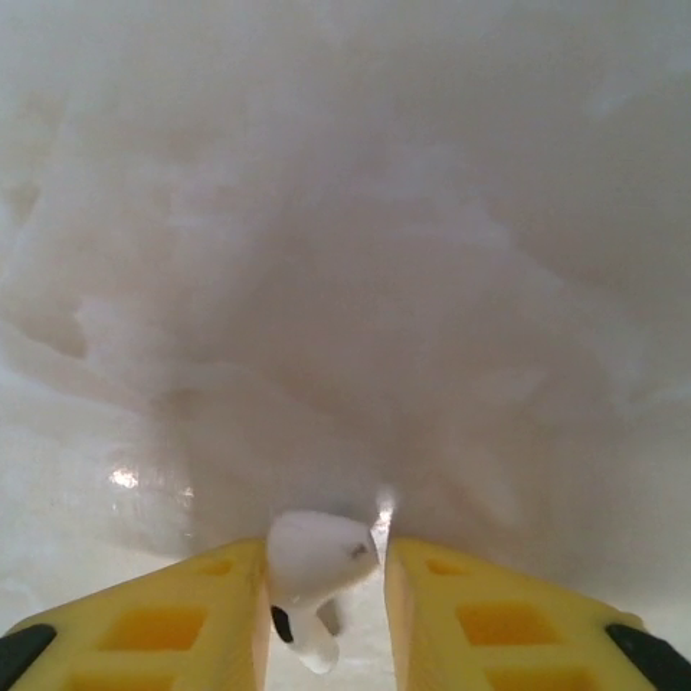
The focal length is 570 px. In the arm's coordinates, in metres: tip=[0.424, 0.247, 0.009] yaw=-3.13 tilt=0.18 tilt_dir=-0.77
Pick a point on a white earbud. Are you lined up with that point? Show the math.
White earbud: at (320, 553)
Spot straight below the gripper: (332, 565)
Gap right in the image ~ -0.001 m
Gap up in the image ~ 0.007 m
Image right, in the arm's axes = (cos(yaw), sin(yaw)) = (cos(-3.13), sin(-3.13)) = (-1.000, -0.012)
Image up, in the arm's axes = (-sin(yaw), cos(yaw)) = (0.012, -1.000)
Move = gap right * image right + gap up * image up = -0.001 * (-1.000, -0.012) + 0.007 * (0.012, -1.000) = (0.001, -0.007) m
New position = tip + move = (0.424, 0.247) + (0.001, -0.007) = (0.425, 0.240) m
Length of the move = sqrt(0.001**2 + (-0.007)**2) = 0.007 m
Lined up (within 0.02 m)? 0.007 < 0.02, so yes
